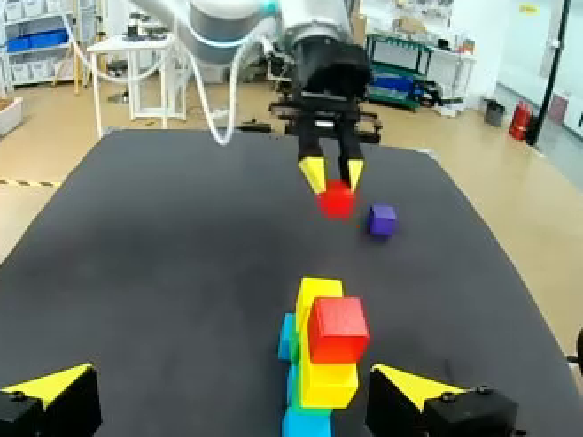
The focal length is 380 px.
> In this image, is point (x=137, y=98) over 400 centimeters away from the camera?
no
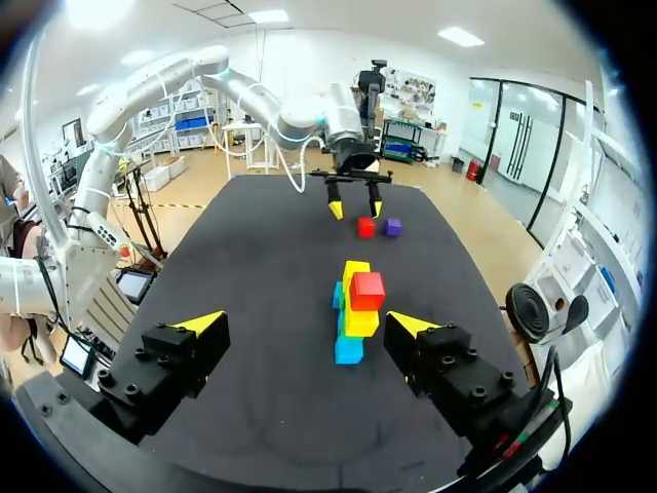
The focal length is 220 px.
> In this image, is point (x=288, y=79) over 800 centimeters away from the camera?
no
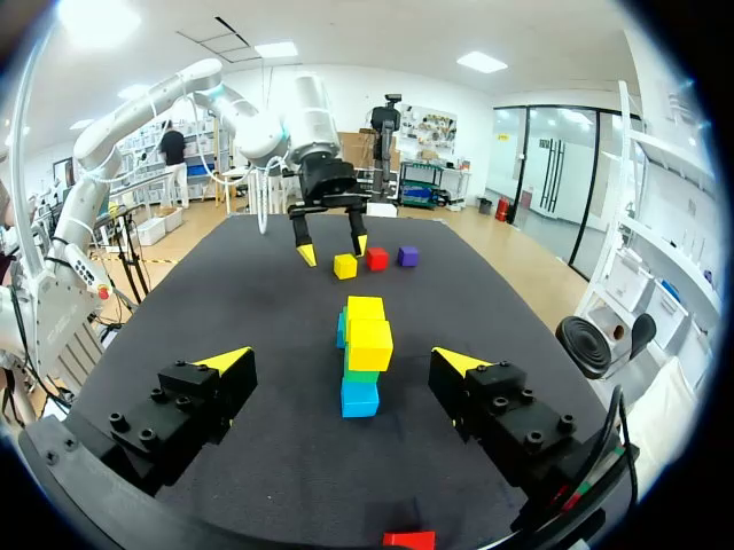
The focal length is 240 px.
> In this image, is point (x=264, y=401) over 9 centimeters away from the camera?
yes
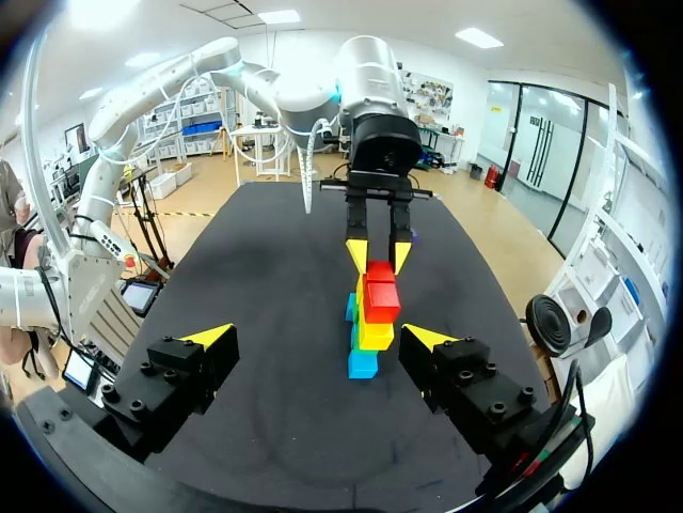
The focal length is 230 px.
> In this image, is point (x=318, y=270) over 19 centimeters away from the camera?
yes
